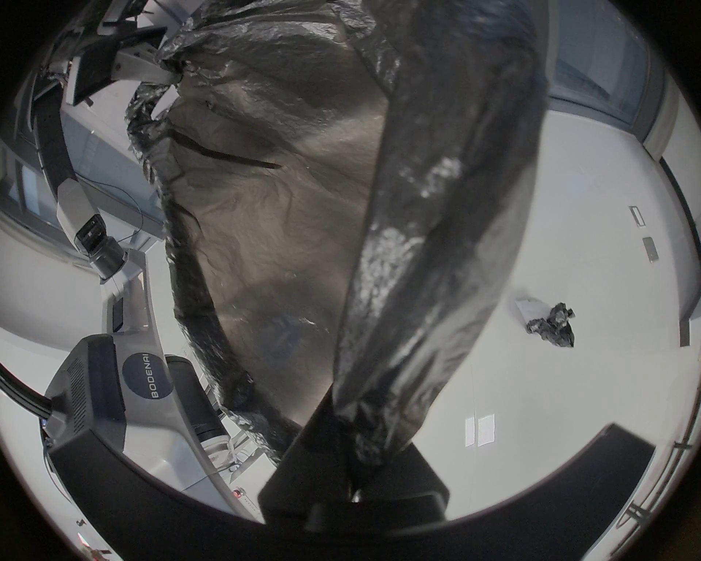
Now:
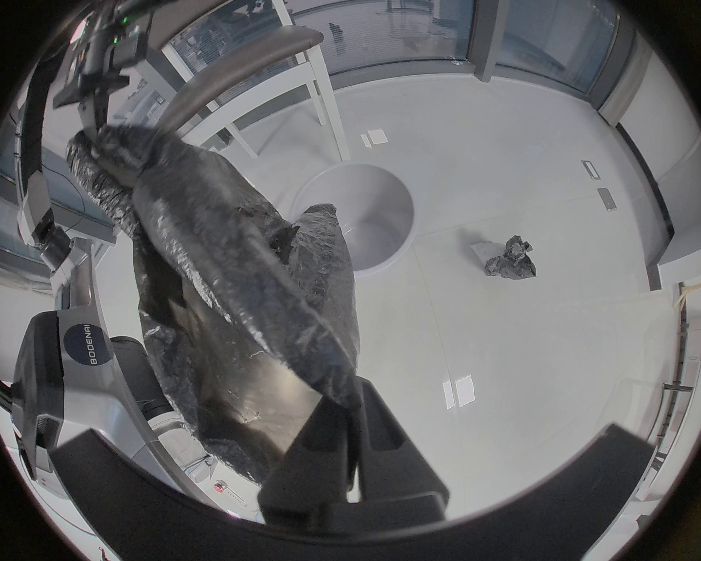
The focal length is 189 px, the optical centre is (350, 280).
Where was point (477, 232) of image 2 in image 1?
[524, 287]
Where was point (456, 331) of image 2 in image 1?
[489, 385]
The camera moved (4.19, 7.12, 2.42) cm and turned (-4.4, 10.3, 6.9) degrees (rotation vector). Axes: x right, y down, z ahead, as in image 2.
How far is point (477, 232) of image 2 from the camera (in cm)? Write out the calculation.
Match in image 1: (524, 287)
Lens distortion: too large to triangulate
Estimated depth ≈ 49.0 cm
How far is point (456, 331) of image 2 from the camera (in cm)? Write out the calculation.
Match in image 1: (489, 385)
Lens distortion: too large to triangulate
Estimated depth ≈ 46.1 cm
